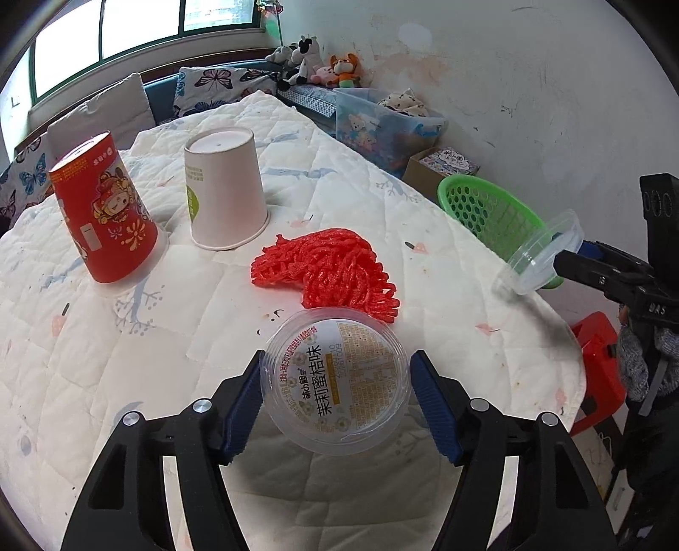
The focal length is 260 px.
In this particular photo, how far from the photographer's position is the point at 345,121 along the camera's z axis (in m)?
0.944

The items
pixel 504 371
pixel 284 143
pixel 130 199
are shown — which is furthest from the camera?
pixel 284 143

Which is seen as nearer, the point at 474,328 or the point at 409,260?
the point at 474,328

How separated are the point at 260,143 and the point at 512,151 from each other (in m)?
0.913

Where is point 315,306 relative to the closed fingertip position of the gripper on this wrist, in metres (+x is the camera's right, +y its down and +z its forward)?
(-0.012, -0.025, 0.013)

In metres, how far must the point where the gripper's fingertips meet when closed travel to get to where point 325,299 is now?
0.032

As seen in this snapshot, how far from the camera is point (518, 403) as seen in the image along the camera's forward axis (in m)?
0.150

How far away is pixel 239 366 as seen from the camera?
5.71 inches

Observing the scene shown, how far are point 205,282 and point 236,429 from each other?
0.135 m

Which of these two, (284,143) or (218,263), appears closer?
(218,263)

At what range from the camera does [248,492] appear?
0.102 metres

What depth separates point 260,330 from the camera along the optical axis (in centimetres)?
16.1

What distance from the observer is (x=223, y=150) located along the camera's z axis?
0.451 feet

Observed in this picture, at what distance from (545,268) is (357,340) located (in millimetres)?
143

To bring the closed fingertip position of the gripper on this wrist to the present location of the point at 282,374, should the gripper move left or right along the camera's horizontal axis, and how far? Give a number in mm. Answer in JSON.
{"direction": "left", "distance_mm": 22}

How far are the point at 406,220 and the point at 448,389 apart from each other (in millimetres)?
199

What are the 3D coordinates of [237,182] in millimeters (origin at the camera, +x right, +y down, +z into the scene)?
(-69, -72, 158)

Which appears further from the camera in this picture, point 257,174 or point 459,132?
point 459,132

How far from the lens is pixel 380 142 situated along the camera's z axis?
877 millimetres

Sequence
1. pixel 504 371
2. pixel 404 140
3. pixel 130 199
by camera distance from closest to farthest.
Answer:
1. pixel 130 199
2. pixel 504 371
3. pixel 404 140

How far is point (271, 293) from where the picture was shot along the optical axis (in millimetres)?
179

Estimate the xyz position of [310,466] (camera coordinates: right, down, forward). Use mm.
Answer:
(-16, 96, 117)

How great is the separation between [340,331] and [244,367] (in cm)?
7.2

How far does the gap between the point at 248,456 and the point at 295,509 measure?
40mm

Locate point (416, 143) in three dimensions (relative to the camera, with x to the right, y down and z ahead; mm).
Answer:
(291, -549, 844)

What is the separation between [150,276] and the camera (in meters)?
0.170

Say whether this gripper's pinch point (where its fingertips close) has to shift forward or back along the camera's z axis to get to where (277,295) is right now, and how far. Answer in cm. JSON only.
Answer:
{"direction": "forward", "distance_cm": 4.9}
